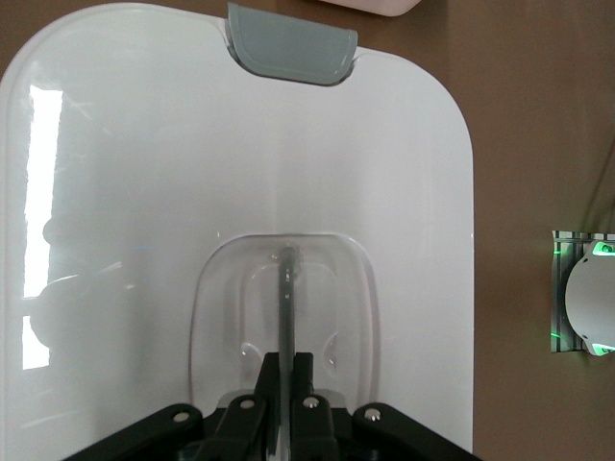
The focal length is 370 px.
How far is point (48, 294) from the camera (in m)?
0.149
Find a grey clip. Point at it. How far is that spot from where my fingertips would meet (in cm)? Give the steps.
Where the fingertips would meet: at (287, 375), depth ≈ 16.4 cm
Grey clip: at (274, 45), depth ≈ 18.8 cm
Ahead = object depth - fingertip depth = 18.8 - 16.4 = 2.4 cm
Right of the fingertips ≈ -0.8 cm
Down from the fingertips ≈ -15.8 cm
Total distance = √(ahead² + right² + down²) = √(2.4² + (-0.8)² + (-15.8)²) = 16.0 cm
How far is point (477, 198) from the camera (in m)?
0.534
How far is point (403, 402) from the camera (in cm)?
19.2
